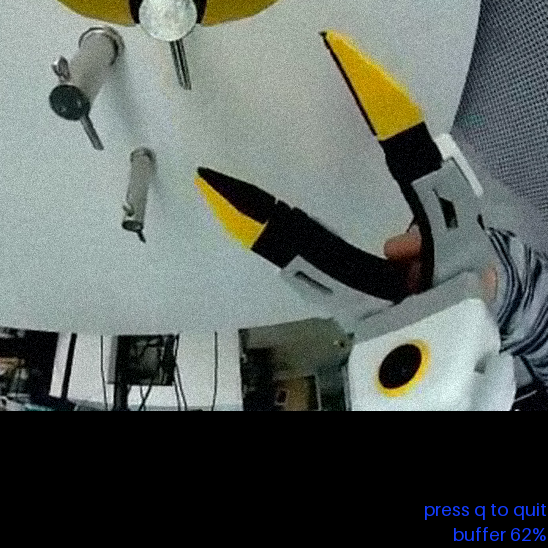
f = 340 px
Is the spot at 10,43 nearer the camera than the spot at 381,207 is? yes
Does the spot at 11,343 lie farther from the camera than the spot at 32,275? yes
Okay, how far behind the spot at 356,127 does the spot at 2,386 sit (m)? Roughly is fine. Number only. 1.29
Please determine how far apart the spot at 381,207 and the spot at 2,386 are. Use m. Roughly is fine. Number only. 2.65
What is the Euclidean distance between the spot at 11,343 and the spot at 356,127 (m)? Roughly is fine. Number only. 2.37
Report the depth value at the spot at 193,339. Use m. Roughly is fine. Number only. 1.89
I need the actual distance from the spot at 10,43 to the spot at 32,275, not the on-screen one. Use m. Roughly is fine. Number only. 0.32
